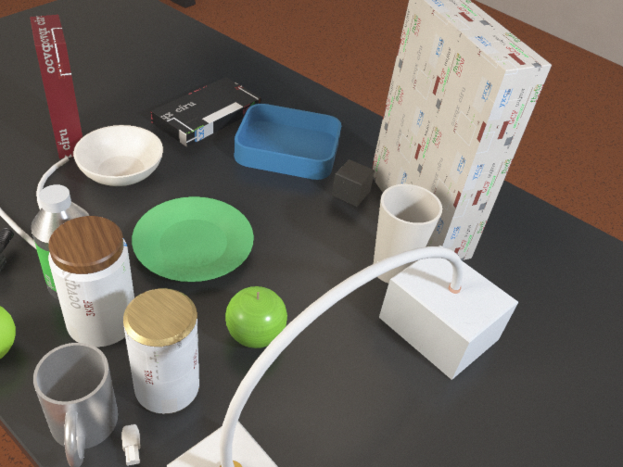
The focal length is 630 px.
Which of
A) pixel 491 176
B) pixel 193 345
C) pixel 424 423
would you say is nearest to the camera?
pixel 193 345

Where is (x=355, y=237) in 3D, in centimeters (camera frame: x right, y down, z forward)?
(5.8, 0.6, 83.3)

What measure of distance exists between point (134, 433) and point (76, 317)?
133 millimetres

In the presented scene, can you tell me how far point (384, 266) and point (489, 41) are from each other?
0.299 meters

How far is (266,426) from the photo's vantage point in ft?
2.040

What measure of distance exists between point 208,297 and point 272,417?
0.170 metres

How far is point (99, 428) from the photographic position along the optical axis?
57.3 cm

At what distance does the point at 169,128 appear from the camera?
943mm

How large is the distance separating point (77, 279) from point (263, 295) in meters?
0.191

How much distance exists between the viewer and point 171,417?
2.023 feet

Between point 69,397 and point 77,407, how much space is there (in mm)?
92

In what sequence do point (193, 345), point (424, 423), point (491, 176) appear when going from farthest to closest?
point (491, 176) → point (424, 423) → point (193, 345)

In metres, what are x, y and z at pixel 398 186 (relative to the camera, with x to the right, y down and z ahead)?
(0.101, -0.055, 0.742)

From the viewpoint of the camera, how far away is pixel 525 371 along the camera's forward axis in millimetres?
708

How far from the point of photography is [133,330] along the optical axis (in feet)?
1.770

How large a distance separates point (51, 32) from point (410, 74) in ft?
1.514

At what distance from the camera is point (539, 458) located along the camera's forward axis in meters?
0.633

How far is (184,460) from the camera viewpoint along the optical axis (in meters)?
0.552

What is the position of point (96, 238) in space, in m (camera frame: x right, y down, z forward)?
(-0.210, 0.005, 0.600)

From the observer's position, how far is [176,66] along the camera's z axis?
1102 mm

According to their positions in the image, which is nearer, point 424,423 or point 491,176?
point 424,423

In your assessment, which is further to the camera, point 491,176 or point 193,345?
point 491,176
